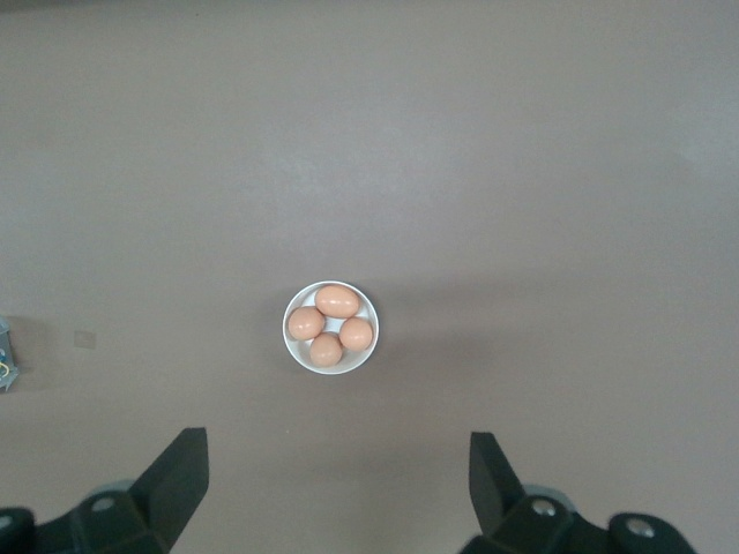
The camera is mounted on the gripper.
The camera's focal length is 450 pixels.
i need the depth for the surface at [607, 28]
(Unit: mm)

557

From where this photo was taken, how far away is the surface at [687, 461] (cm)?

62.6

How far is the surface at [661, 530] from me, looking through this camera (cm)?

9.3

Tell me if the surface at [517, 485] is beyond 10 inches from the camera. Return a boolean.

false

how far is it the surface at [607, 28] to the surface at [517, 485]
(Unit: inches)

24.8

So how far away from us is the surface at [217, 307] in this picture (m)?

0.600

